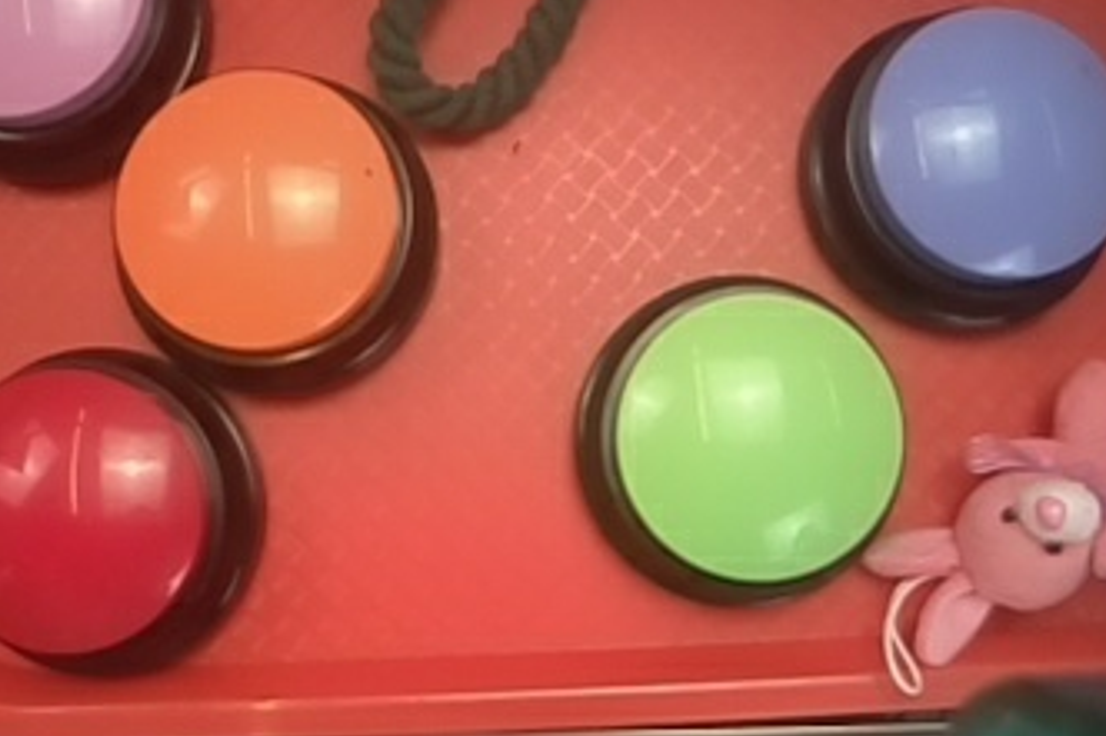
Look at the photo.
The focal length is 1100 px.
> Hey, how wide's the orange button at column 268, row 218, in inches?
I'd say 3 in.
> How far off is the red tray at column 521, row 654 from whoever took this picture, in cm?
Estimated at 29 cm.
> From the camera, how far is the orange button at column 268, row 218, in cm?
Looks like 27 cm.
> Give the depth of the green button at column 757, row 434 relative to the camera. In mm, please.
269 mm from the camera.
